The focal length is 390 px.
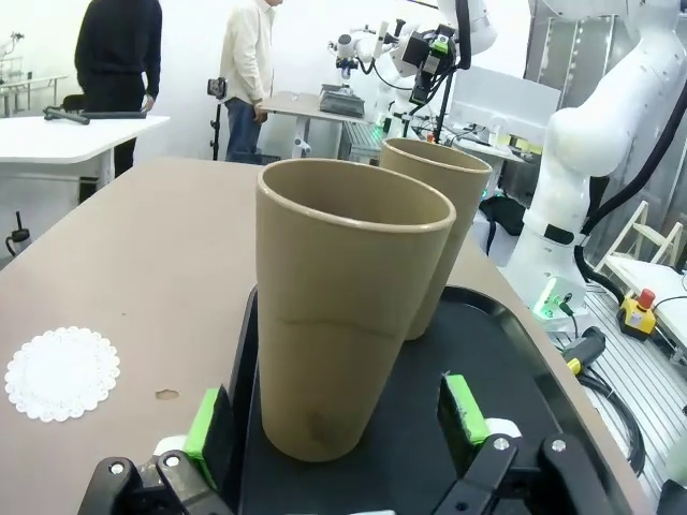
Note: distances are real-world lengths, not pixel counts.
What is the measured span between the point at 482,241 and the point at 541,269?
59.24 inches

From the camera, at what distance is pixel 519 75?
9.292 feet

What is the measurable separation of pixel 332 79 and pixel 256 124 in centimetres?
81.2

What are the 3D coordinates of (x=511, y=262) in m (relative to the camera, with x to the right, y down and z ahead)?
(0.330, 0.003, 0.703)

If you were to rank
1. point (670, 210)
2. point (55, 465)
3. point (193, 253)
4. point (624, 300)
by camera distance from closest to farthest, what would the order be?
point (55, 465) < point (193, 253) < point (624, 300) < point (670, 210)

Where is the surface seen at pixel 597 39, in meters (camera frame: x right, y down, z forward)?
(2.582, -2.231, 2.832)

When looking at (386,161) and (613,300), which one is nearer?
(386,161)

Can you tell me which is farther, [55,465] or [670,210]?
[670,210]

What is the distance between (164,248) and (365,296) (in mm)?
331

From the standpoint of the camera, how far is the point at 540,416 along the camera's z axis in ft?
0.86

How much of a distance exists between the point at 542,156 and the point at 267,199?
2.206 ft

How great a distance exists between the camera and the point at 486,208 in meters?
2.17

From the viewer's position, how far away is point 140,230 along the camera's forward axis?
427mm

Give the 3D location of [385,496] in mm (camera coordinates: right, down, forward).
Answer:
(26, 135, 194)

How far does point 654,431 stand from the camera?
16.75 inches

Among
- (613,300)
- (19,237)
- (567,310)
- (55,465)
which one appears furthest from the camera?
(19,237)

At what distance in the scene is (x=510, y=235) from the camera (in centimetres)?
202.6

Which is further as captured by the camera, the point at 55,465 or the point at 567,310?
the point at 567,310

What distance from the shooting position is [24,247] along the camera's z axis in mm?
1006

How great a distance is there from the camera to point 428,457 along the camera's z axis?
0.22 m

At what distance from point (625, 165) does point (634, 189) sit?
3023 millimetres

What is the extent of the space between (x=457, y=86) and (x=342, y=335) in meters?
2.21

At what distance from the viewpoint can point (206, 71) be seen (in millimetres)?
2388
